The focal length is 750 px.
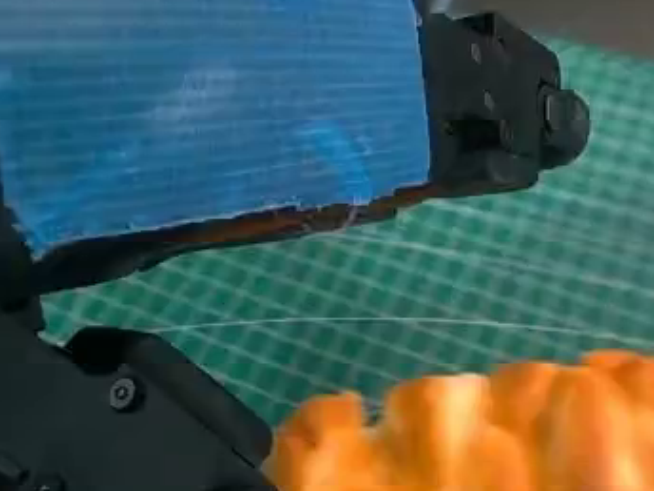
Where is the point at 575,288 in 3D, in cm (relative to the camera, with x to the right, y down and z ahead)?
(8.1, 1.4, 23.5)

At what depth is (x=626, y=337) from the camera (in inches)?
8.74

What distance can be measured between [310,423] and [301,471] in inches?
0.52

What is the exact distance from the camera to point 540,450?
0.539 feet

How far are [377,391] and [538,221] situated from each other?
0.083m

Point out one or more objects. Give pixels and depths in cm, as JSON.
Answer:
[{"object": "long bread", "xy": [495, 484], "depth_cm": 16.2}]

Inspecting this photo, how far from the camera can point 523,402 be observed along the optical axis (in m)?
0.171

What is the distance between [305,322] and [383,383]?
3.4cm

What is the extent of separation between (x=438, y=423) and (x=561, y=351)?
0.230 feet

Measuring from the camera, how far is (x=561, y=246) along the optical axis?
0.245m

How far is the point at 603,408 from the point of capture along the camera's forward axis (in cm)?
16.1

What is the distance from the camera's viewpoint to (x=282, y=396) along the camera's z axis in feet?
0.755

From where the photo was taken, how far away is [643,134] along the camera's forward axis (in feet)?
0.878

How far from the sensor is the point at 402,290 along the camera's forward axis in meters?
0.245

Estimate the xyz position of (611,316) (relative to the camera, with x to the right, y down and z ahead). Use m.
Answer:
(0.090, 0.022, 0.227)
